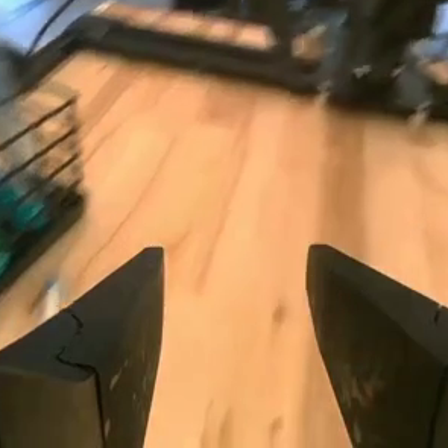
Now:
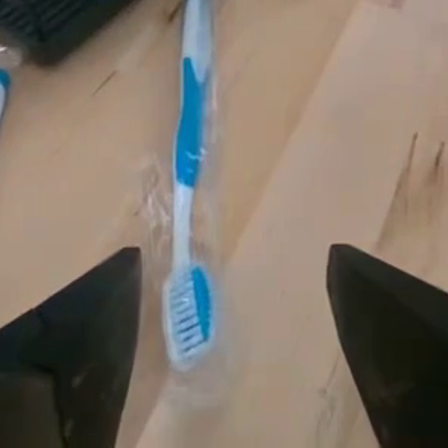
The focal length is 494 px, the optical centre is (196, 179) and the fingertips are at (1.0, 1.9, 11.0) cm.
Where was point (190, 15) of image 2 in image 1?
[49, 302]
